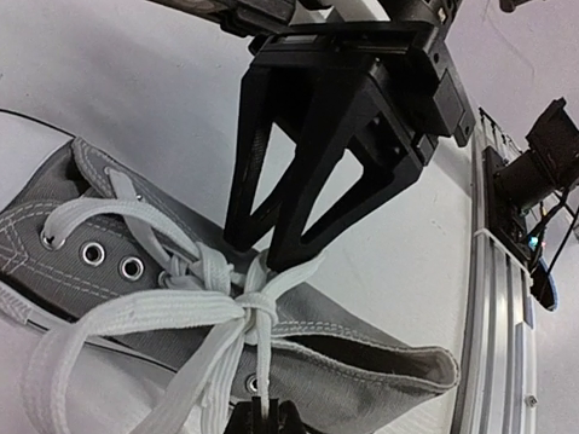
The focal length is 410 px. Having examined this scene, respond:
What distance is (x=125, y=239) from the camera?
0.149 m

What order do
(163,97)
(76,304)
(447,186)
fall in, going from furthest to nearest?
(447,186) → (163,97) → (76,304)

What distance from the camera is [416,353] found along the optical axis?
0.170 metres

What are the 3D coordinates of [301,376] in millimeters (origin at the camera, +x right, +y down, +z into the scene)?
(5, 64, 156)

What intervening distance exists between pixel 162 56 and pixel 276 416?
28.2 centimetres

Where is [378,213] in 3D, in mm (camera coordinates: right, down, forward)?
(73, -3, 331)

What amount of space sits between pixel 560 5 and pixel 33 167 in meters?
0.657

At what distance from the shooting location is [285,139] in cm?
31.5

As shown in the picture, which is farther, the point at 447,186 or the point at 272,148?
the point at 447,186

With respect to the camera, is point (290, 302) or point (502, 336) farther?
point (502, 336)

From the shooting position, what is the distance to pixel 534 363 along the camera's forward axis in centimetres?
32.7

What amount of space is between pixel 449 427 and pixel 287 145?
0.785ft

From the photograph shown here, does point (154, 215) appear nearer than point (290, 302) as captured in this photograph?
Yes

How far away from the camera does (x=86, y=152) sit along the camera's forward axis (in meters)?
0.161

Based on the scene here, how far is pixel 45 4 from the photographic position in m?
0.251

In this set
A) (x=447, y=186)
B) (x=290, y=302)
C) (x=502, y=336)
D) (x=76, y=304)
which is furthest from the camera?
(x=447, y=186)

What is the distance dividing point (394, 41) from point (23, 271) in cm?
16.1

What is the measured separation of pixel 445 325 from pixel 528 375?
0.360ft

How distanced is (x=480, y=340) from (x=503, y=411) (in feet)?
0.205

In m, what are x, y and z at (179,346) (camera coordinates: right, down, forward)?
(-0.040, 0.048, 0.143)

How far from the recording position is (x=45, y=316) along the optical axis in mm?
135

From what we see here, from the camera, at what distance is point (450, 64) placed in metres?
0.143

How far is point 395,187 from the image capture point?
0.567ft
